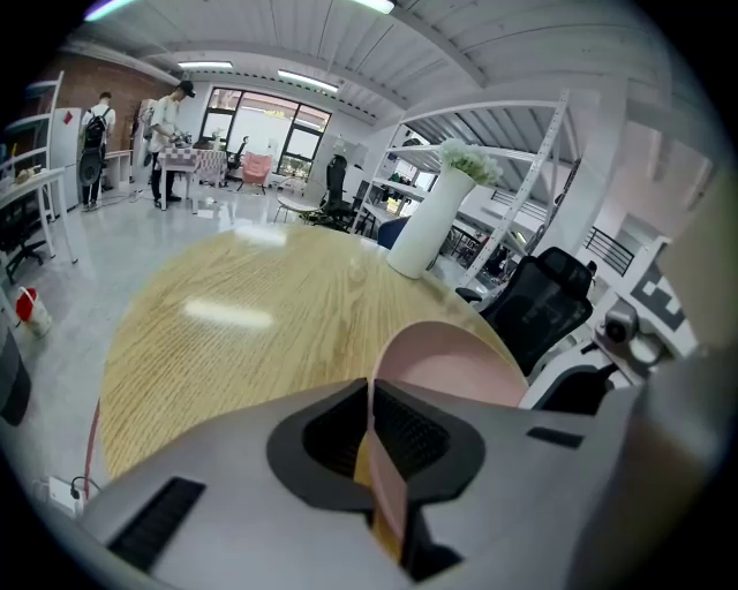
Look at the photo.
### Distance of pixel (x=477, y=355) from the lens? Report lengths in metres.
0.19

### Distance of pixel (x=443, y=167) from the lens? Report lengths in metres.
0.28

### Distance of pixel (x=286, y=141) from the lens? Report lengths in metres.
3.61

